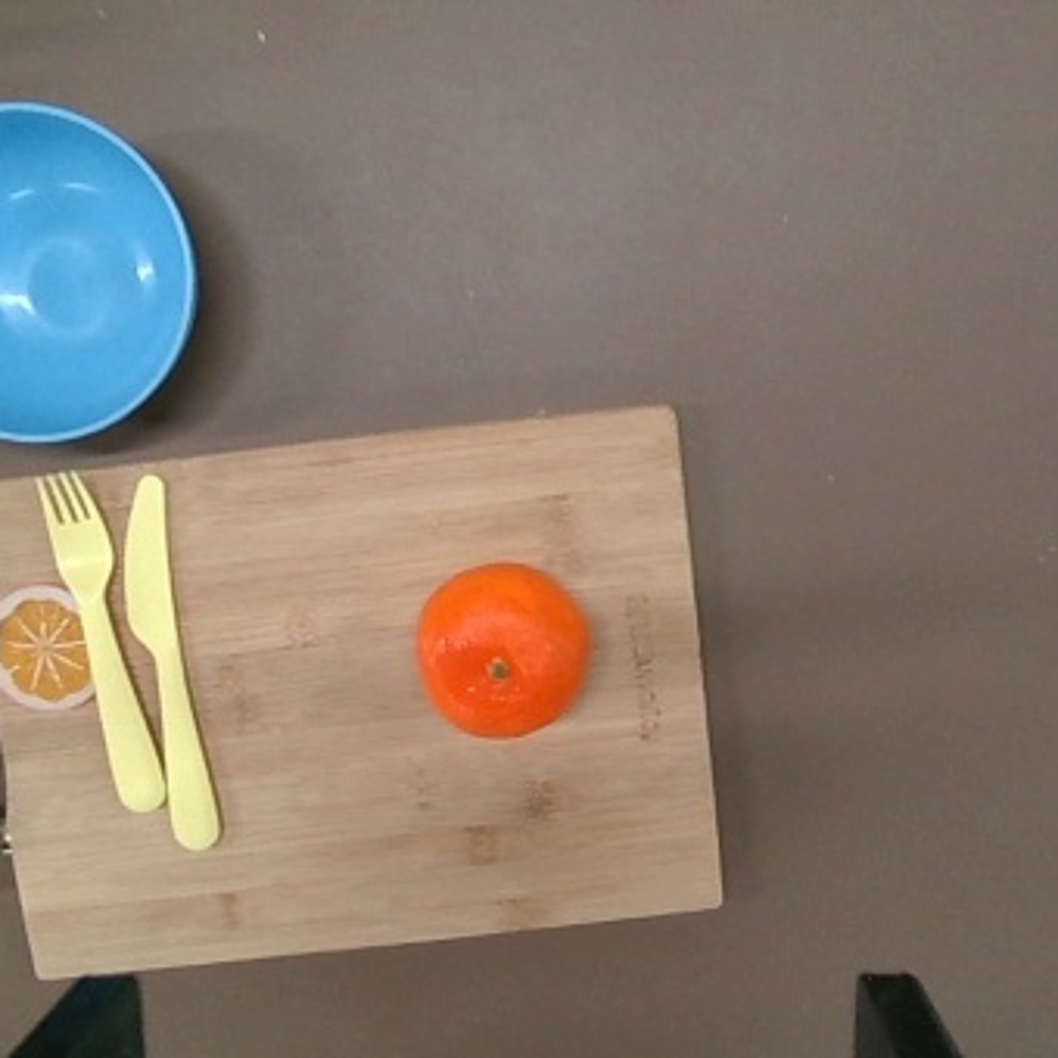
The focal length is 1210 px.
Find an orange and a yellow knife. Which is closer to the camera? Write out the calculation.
Orange: at (502, 639), depth ≈ 48.9 cm
Yellow knife: at (150, 580), depth ≈ 53.8 cm
Comparison: 48.9 < 53.8
Closer: orange
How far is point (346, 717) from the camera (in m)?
0.551
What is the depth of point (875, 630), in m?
0.562
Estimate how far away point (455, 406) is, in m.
0.545
